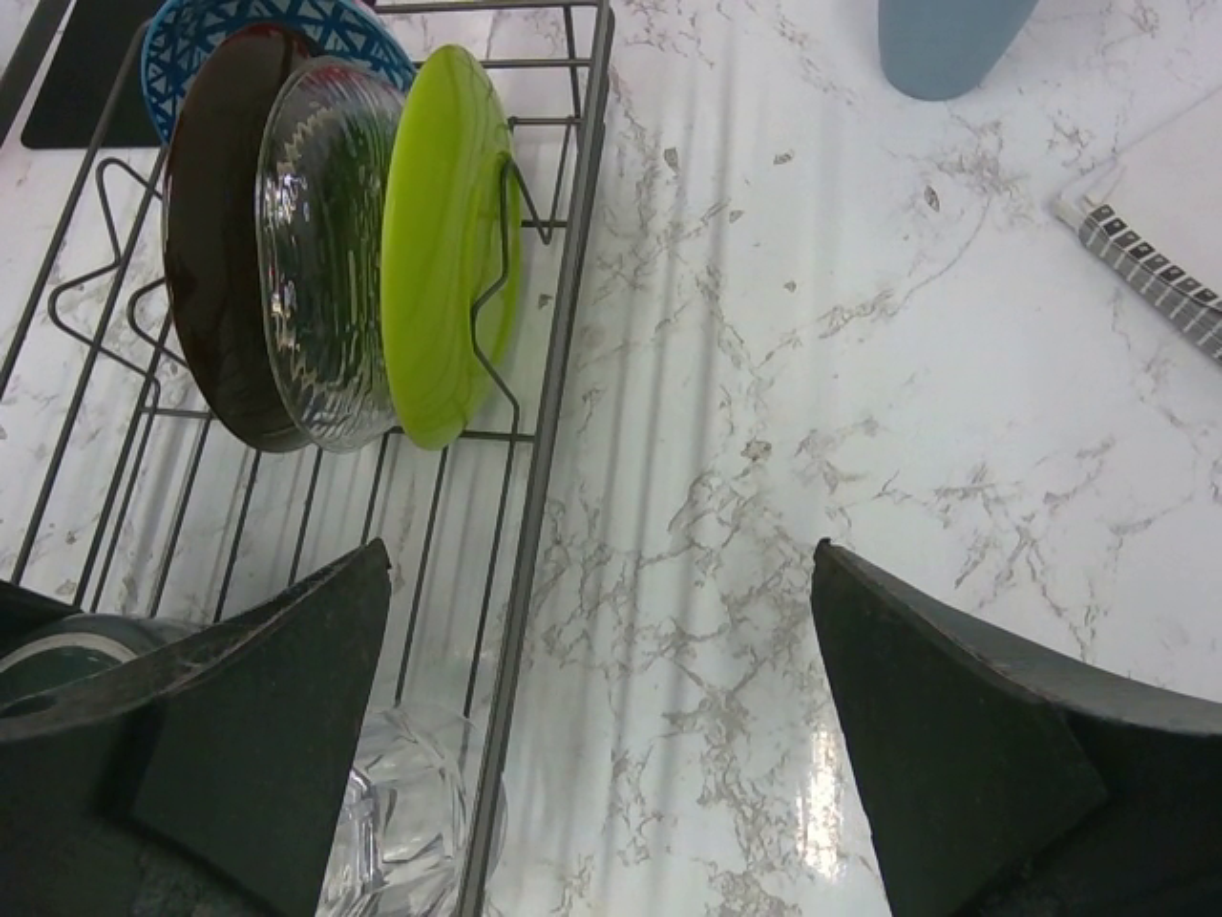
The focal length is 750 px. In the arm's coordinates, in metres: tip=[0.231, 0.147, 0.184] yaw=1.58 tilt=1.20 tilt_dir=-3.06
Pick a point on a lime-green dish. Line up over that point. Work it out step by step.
Lime-green dish: at (451, 142)
Where the gripper would land: (675, 644)
Gap right in the picture ≈ -0.055 m
Gap up in the picture ≈ 0.147 m
Picture right, in the arm's axes = (cos(yaw), sin(yaw)) = (cos(1.58), sin(1.58)) = (-0.009, 1.000)
Picture up, in the arm's axes = (-sin(yaw), cos(yaw)) = (-1.000, -0.009)
Move = gap right × picture right + gap up × picture up = -0.055 × (-0.009, 1.000) + 0.147 × (-1.000, -0.009) = (-0.147, -0.056) m
New position = tip + move = (0.231, 0.147) + (-0.147, -0.056) = (0.084, 0.091) m
Length of the move = √((-0.147)² + (-0.056)²) = 0.157 m
Lined up to begin with (within 0.02 m)? 0.157 ≥ 0.02, so no
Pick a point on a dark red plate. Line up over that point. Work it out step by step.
Dark red plate: at (218, 134)
Where the gripper would land: (675, 644)
Gap right in the picture ≈ -0.124 m
Gap up in the picture ≈ 0.143 m
Picture right, in the arm's axes = (cos(yaw), sin(yaw)) = (cos(1.58), sin(1.58)) = (-0.009, 1.000)
Picture up, in the arm's axes = (-sin(yaw), cos(yaw)) = (-1.000, -0.009)
Move = gap right × picture right + gap up × picture up = -0.124 × (-0.009, 1.000) + 0.143 × (-1.000, -0.009) = (-0.142, -0.125) m
New position = tip + move = (0.231, 0.147) + (-0.142, -0.125) = (0.089, 0.022) m
Length of the move = √((-0.142)² + (-0.125)²) = 0.189 m
Lined up to begin with (within 0.02 m)? 0.189 ≥ 0.02, so no
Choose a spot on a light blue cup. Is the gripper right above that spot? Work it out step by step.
Light blue cup: at (940, 46)
Where the gripper would land: (675, 644)
Gap right in the picture ≈ 0.132 m
Gap up in the picture ≈ 0.257 m
Picture right, in the arm's axes = (cos(yaw), sin(yaw)) = (cos(1.58), sin(1.58)) = (-0.009, 1.000)
Picture up, in the arm's axes = (-sin(yaw), cos(yaw)) = (-1.000, -0.009)
Move = gap right × picture right + gap up × picture up = 0.132 × (-0.009, 1.000) + 0.257 × (-1.000, -0.009) = (-0.258, 0.130) m
New position = tip + move = (0.231, 0.147) + (-0.258, 0.130) = (-0.027, 0.277) m
Length of the move = √((-0.258)² + 0.130²) = 0.289 m
Lined up (within 0.02 m)? 0.289 ≥ 0.02, so no
